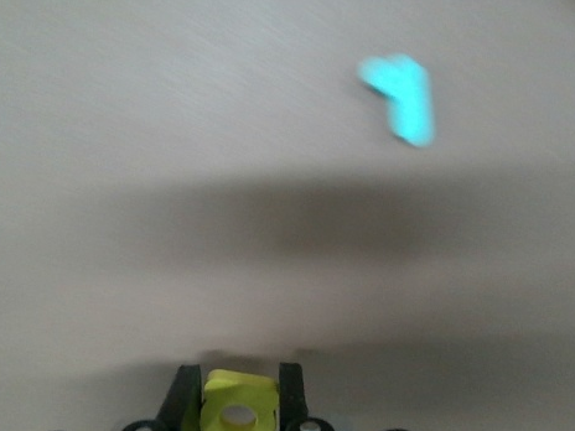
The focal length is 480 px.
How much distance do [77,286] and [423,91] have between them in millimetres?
135

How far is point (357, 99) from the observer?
155mm

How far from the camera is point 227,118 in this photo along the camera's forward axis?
157 millimetres

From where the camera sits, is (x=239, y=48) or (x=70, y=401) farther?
(x=70, y=401)

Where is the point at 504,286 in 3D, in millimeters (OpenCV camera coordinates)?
(73, 24, 164)

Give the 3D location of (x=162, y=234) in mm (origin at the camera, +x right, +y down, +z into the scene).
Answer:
(-43, 7, 163)

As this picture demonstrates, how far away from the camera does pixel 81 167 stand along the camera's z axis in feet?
0.524

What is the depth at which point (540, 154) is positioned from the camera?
157 millimetres

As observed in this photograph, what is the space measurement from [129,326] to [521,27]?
0.535 ft

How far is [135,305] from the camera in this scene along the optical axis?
167mm

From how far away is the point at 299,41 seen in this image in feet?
0.501

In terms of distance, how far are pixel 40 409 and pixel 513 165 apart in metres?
0.188

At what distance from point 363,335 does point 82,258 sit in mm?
101

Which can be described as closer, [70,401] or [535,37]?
[535,37]

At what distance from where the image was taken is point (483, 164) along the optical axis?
0.158 meters

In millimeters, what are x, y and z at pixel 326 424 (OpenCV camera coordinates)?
(10, 52, 121)

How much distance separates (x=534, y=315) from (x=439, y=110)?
0.077 meters

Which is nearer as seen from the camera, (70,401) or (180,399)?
(180,399)

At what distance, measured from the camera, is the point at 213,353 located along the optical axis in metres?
0.170

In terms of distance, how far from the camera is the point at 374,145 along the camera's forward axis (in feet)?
0.516

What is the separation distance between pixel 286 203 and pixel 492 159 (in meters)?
0.068
